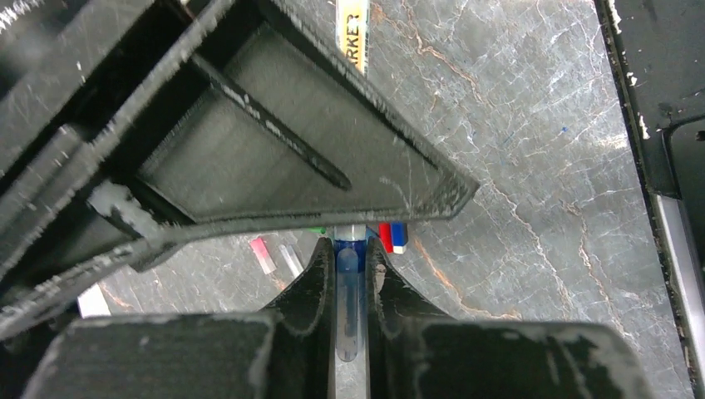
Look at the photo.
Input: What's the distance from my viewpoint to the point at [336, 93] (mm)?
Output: Around 95 millimetres
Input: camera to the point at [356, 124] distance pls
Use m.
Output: Around 0.097 metres
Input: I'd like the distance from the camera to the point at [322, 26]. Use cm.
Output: Around 30.1 centimetres
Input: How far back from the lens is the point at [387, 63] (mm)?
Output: Around 287 millimetres
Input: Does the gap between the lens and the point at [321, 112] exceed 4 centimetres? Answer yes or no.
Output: Yes
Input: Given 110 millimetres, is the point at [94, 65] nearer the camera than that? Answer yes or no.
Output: Yes
